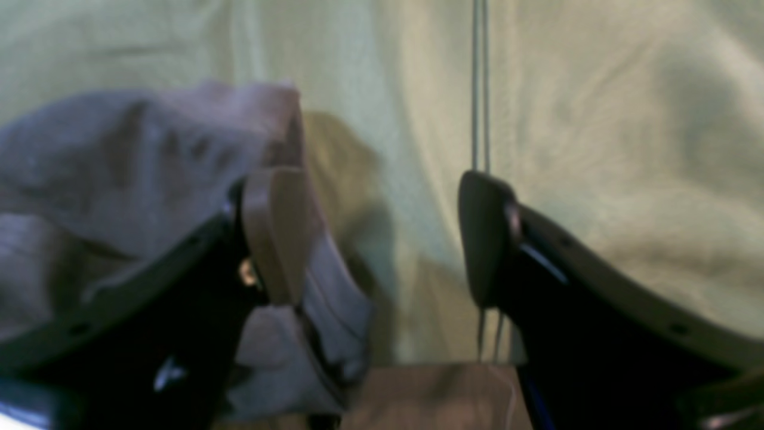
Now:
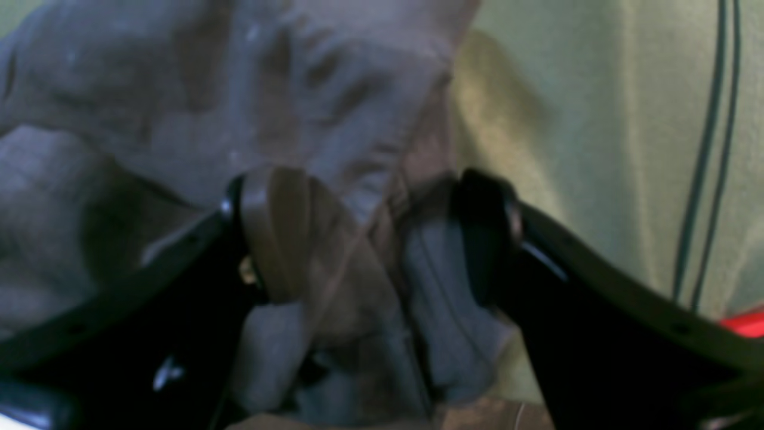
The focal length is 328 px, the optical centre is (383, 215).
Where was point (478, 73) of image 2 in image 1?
[327, 136]
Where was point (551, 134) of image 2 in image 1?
[381, 169]
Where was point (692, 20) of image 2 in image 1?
[449, 87]
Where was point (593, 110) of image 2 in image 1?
[404, 150]
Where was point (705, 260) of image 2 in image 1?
hidden
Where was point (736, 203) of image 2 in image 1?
hidden
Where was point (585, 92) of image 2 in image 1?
[396, 140]
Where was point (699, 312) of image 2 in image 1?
hidden
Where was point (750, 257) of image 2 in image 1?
hidden
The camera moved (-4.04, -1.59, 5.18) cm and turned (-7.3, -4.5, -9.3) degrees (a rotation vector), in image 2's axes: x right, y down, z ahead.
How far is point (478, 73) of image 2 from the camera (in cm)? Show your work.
In image 1: (327, 136)
Lens distortion: small
Corrected for the turn = (327, 136) rotated by (7.3, 4.5, 9.3) degrees = (369, 85)
Parallax in x = 369 − 478 = -109 px
Pixels from centre = 369 − 383 = -14 px
Depth = (focal length × move right − pixels from centre × move ahead) ÷ parallax = (328 × (-4.04) − (-14) × 5.18) ÷ (-109) = (-1325.12 − (-72.52)) ÷ (-109) = -1252.6 ÷ (-109) = 11.5 cm
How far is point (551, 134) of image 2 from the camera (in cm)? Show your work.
In image 1: (381, 169)
Lens distortion: small
Corrected for the turn = (381, 169) rotated by (7.3, 4.5, 9.3) degrees = (418, 128)
Parallax in x = 418 − 551 = -133 px
Pixels from centre = 418 − 383 = 35 px
Depth = (focal length × move right − pixels from centre × move ahead) ÷ parallax = (328 × (-4.04) − 35 × 5.18) ÷ (-133) = (-1325.12 − 181.3) ÷ (-133) = -1506.42 ÷ (-133) = 11.3 cm
